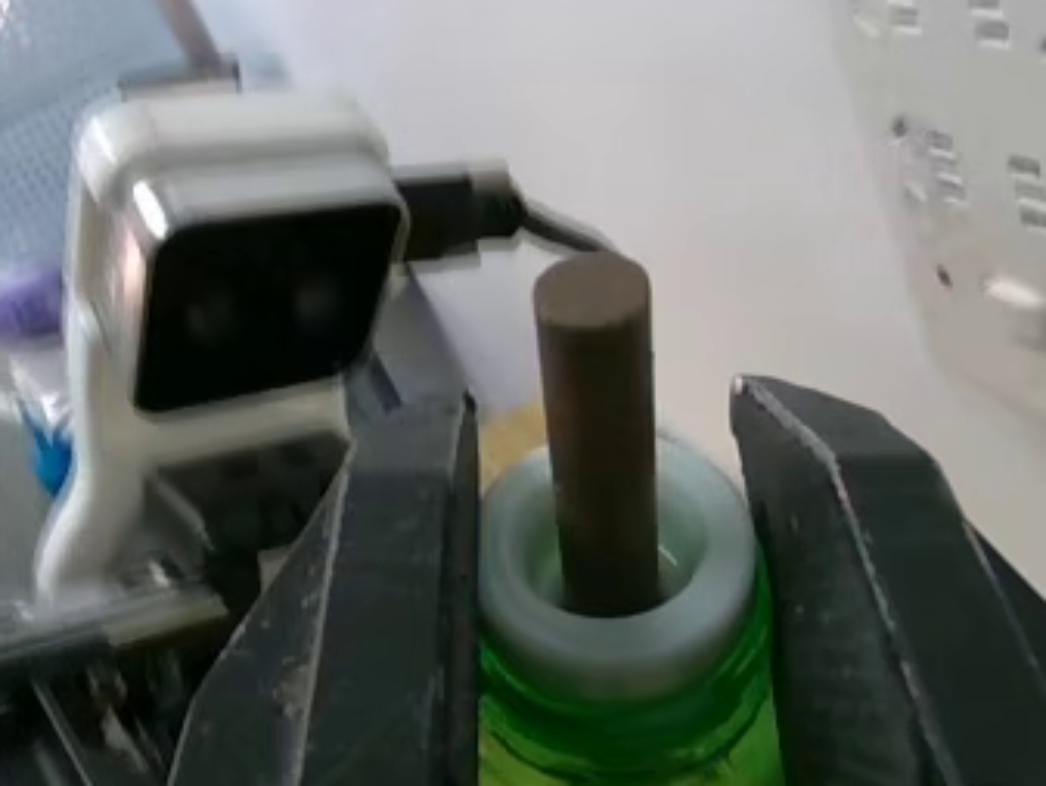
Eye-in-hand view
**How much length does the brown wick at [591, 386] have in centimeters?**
2.5

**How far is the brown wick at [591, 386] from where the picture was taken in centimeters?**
7.8

